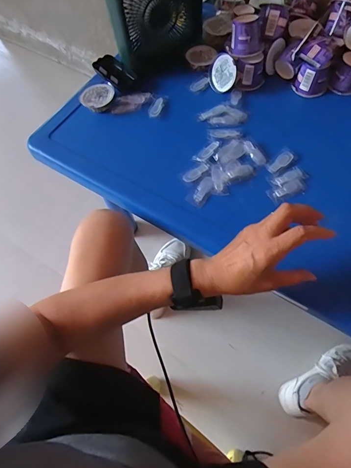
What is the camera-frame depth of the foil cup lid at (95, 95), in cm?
63.1
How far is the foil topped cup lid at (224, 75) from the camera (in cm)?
63.3
